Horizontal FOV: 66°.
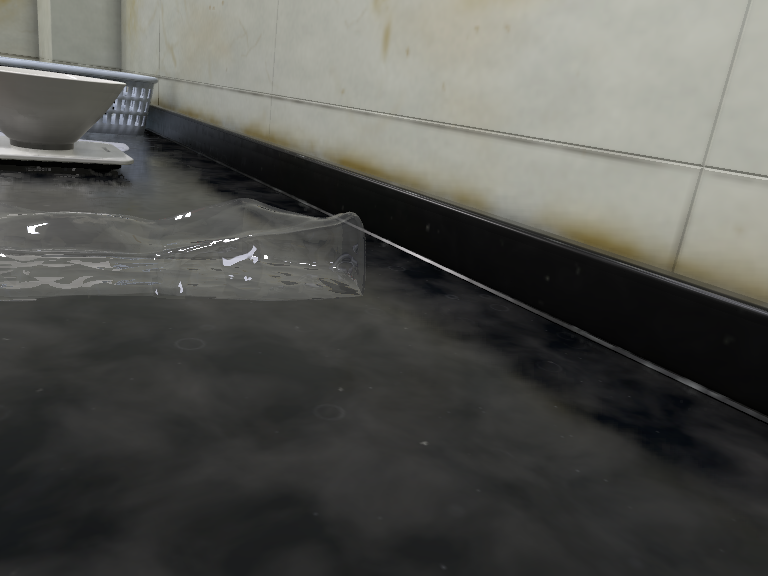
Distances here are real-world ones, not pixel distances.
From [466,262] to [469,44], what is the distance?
175 millimetres

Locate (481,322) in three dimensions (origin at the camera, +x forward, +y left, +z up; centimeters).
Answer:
(37.8, -6.2, -2.2)

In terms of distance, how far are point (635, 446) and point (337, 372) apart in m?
0.135

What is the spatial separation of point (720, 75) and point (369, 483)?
0.930 ft

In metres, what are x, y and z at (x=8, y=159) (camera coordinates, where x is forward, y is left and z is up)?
(0.649, 0.409, 0.140)

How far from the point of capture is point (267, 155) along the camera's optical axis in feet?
2.531

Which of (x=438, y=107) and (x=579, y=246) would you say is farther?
(x=438, y=107)

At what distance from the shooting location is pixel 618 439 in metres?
0.257

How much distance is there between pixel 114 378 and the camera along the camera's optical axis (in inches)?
9.88

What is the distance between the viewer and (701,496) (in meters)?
0.224

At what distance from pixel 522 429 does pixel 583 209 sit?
19.6cm

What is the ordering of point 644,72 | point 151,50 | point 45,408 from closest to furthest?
point 45,408 → point 644,72 → point 151,50

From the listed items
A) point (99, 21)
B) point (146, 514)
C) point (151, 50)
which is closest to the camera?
point (146, 514)

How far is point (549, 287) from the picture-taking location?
0.400 metres

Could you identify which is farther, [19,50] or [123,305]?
[19,50]

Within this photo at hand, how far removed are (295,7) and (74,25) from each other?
1051mm

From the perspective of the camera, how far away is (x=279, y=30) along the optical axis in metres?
0.765

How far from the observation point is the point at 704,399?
309 mm

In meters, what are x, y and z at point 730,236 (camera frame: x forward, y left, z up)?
(0.321, -0.186, 0.028)

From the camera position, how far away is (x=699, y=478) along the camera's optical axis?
23.6cm

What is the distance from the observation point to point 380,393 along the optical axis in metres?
0.269

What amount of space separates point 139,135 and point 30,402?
1044mm
